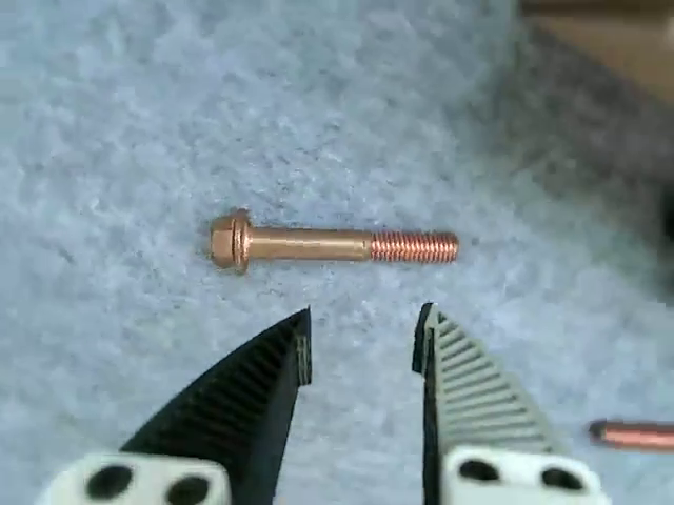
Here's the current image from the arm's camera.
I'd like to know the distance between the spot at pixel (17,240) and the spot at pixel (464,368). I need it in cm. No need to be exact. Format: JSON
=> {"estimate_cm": 14}
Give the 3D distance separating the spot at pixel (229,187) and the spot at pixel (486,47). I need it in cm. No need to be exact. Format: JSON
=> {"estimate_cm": 8}
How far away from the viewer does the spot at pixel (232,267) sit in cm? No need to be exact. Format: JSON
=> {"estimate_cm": 14}
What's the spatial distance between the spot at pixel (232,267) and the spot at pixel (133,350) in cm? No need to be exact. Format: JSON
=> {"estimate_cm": 6}
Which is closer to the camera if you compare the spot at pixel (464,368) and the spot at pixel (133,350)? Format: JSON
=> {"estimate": "spot at pixel (464,368)"}
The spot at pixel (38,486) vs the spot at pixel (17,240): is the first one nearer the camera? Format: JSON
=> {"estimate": false}
